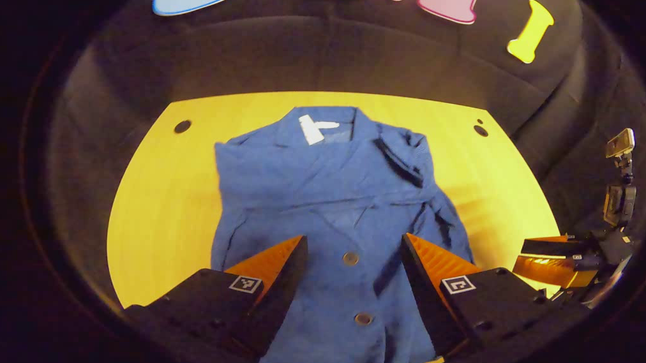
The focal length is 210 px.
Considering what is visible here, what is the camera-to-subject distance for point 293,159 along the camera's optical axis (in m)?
0.319

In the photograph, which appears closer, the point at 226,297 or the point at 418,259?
the point at 226,297

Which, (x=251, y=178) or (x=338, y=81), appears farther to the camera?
(x=338, y=81)

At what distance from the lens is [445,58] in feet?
1.058

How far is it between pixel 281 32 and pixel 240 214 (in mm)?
369

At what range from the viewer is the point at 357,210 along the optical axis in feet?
0.931

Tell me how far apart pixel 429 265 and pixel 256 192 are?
24.7 centimetres

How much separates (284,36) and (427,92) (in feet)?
1.273

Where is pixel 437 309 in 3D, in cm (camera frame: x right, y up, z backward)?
(4.6, -6.6, -6.2)

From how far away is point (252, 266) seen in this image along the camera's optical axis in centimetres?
10.5

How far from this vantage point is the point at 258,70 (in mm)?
371

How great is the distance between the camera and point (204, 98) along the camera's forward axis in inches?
16.52

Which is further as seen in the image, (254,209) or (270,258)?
(254,209)

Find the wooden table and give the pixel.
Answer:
(156, 214)

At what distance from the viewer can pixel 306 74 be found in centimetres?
40.0

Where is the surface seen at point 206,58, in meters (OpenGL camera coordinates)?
(-0.265, 0.285, -0.307)

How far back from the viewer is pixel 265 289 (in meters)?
0.081

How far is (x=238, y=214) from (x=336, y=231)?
0.138 metres
